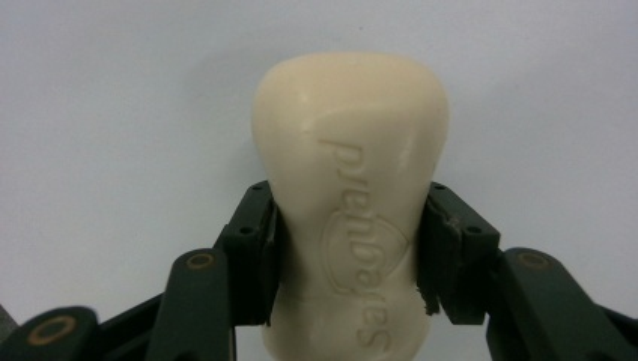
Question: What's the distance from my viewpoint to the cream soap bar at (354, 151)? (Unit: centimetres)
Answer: about 7.6 cm

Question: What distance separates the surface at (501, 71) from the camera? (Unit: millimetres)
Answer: about 123 mm

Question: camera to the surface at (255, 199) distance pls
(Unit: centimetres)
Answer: about 9.0 cm

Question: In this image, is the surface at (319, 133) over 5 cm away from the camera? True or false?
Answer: true

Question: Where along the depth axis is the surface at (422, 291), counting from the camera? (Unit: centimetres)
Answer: about 8.9 cm

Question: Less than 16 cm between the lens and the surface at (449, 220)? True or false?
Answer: true

